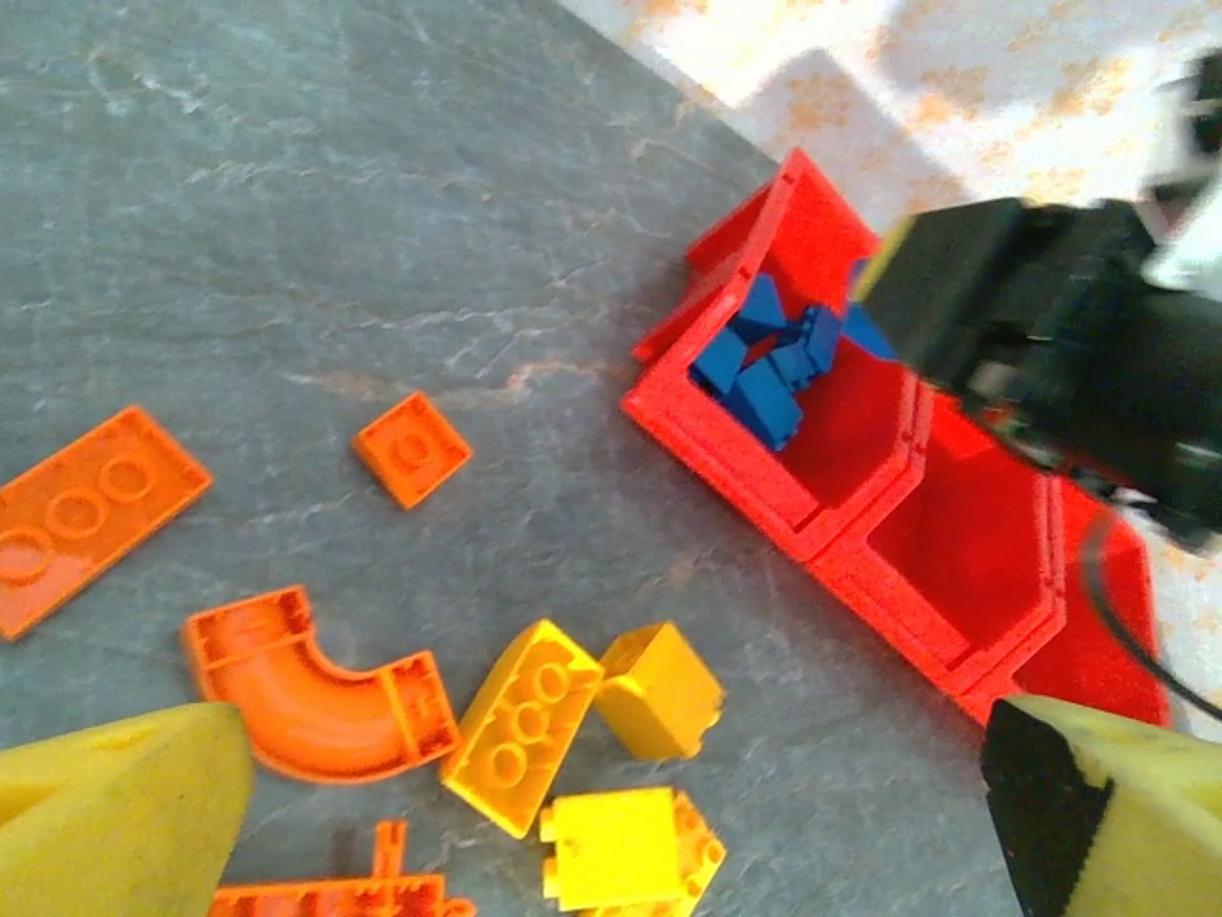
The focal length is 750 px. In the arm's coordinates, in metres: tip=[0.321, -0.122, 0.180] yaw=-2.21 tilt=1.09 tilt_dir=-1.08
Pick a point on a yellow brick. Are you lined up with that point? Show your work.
Yellow brick: pixel (524, 717)
Where the gripper would land if lowered vertically: (249, 800)
Offset right in the picture ≈ 0.080 m
Offset up in the picture ≈ 0.027 m
Picture right, in the arm's axes = (cos(yaw), sin(yaw)) = (cos(-2.21), sin(-2.21)) = (-0.597, -0.803)
Picture up, in the arm's axes = (-sin(yaw), cos(yaw)) = (0.803, -0.597)
Move = offset right * picture right + offset up * picture up = 0.080 * (-0.597, -0.803) + 0.027 * (0.803, -0.597) = (-0.026, -0.080) m
Target = tip + move = (0.321, -0.122) + (-0.026, -0.080) = (0.295, -0.202) m
Distance to move = sqrt((-0.026)^2 + (-0.080)^2) = 0.084 m
Lined up (within 0.02 m)? 0.084 >= 0.02, so no
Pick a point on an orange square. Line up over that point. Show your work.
Orange square: pixel (409, 447)
Where the gripper would land if lowered vertically: (249, 800)
Offset right in the picture ≈ 0.030 m
Offset up in the picture ≈ 0.118 m
Picture right, in the arm's axes = (cos(yaw), sin(yaw)) = (cos(-2.21), sin(-2.21)) = (-0.597, -0.803)
Picture up, in the arm's axes = (-sin(yaw), cos(yaw)) = (0.803, -0.597)
Move = offset right * picture right + offset up * picture up = 0.030 * (-0.597, -0.803) + 0.118 * (0.803, -0.597) = (0.077, -0.095) m
Target = tip + move = (0.321, -0.122) + (0.077, -0.095) = (0.398, -0.217) m
Distance to move = sqrt(0.077^2 + (-0.095)^2) = 0.122 m
Lined up before moving (within 0.02 m)? 0.122 >= 0.02, so no
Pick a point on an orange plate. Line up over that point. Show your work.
Orange plate: pixel (83, 507)
Where the gripper would land if lowered vertically: (249, 800)
Offset right in the picture ≈ -0.061 m
Offset up in the picture ≈ 0.072 m
Picture right, in the arm's axes = (cos(yaw), sin(yaw)) = (cos(-2.21), sin(-2.21)) = (-0.597, -0.803)
Picture up, in the arm's axes = (-sin(yaw), cos(yaw)) = (0.803, -0.597)
Move = offset right * picture right + offset up * picture up = -0.061 * (-0.597, -0.803) + 0.072 * (0.803, -0.597) = (0.094, 0.006) m
Target = tip + move = (0.321, -0.122) + (0.094, 0.006) = (0.415, -0.116) m
Distance to move = sqrt(0.094^2 + 0.006^2) = 0.094 m
Lined up before moving (within 0.02 m)? 0.094 >= 0.02, so no
